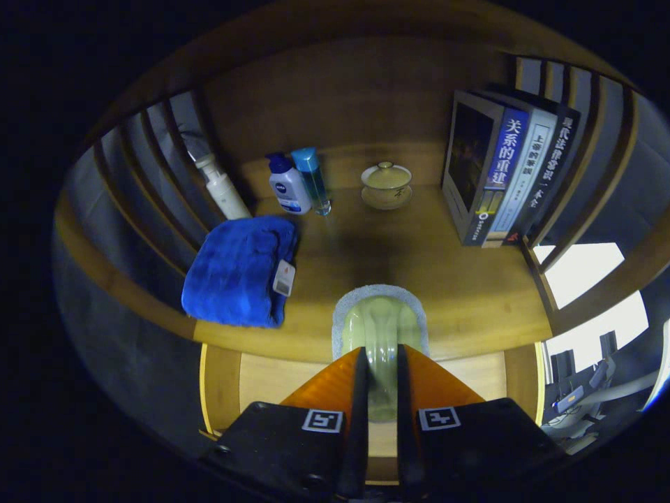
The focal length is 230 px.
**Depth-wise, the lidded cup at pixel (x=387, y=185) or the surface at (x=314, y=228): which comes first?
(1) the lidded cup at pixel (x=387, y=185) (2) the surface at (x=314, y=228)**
1

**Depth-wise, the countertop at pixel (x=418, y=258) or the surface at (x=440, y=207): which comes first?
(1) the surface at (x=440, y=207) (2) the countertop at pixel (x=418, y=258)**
2

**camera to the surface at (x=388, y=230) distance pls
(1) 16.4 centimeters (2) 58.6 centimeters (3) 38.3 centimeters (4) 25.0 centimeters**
3

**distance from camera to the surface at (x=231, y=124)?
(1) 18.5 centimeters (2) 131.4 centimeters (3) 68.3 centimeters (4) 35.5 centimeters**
4

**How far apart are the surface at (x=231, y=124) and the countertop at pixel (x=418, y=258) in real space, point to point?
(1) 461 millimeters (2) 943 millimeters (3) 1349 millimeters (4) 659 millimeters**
1

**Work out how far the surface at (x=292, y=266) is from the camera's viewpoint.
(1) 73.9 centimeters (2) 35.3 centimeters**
2

